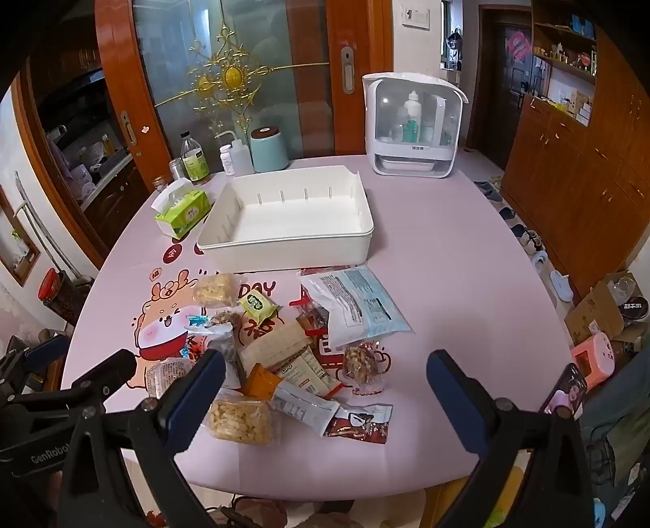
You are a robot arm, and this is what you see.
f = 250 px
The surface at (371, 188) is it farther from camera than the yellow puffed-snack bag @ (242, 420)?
yes
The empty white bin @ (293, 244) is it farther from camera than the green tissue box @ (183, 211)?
no
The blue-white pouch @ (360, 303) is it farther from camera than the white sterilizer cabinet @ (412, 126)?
no
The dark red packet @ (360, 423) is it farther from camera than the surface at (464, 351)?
no
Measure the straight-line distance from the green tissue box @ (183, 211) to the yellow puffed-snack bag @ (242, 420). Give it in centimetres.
50.0 cm or so.
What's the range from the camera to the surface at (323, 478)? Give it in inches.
9.7 in, roughly.
